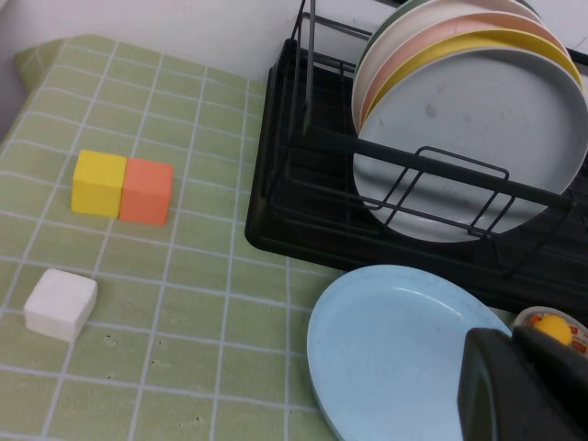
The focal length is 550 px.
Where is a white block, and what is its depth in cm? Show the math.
Position in the image: (61, 303)
Edge pixels: (49, 336), (70, 273)
Size in the image = √((70 - 49)² + (336 - 273)²) = 66 px
True size ≈ 4.4 cm
Depth = focal length × true size / size in the image = 550 × 4.4 / 66 = 36.7 cm
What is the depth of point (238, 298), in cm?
44.8
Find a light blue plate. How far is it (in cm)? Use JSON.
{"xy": [395, 349], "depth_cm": 45.4}
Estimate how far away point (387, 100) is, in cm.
45.3
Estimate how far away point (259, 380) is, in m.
0.401
